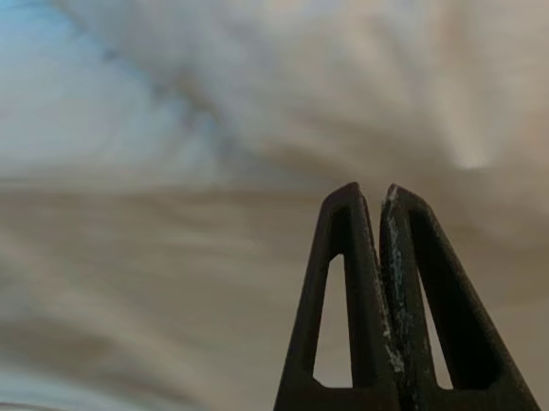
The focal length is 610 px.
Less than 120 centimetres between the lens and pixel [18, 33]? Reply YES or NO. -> YES
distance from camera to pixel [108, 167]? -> about 39.7 centimetres
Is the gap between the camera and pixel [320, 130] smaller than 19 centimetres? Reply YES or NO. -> NO
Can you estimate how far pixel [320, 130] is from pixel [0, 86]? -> about 26.7 centimetres
